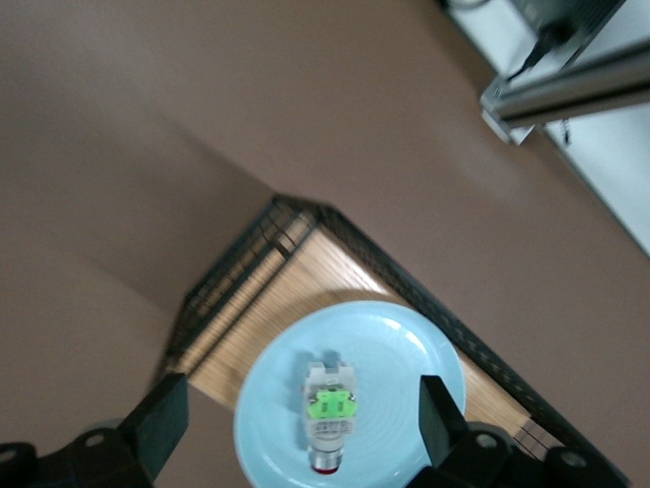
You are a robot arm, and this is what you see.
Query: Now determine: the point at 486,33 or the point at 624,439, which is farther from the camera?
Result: the point at 624,439
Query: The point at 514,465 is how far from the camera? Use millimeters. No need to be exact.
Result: 99 millimetres
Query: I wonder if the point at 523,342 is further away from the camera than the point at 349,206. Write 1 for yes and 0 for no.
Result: 1
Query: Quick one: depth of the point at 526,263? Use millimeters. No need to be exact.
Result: 525 millimetres
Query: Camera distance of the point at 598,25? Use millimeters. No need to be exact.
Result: 469 millimetres
